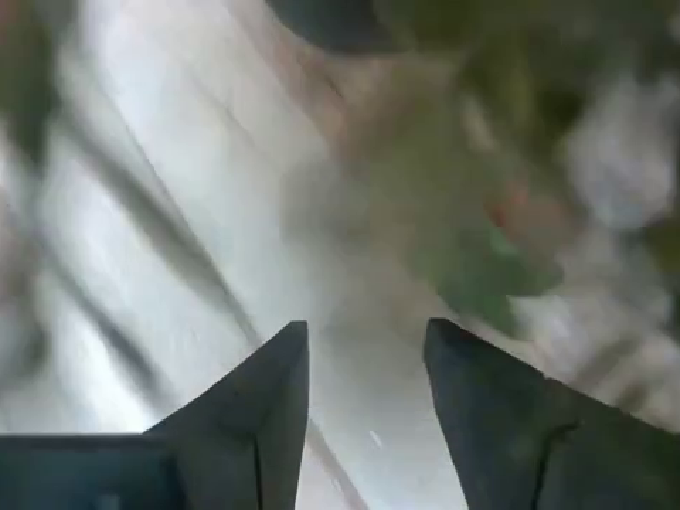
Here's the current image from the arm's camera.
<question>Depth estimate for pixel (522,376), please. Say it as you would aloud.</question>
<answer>three inches</answer>
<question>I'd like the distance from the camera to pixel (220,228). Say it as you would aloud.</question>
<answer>five inches</answer>
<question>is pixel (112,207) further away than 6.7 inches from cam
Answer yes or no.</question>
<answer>no</answer>
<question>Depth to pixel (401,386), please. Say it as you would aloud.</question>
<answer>four inches</answer>
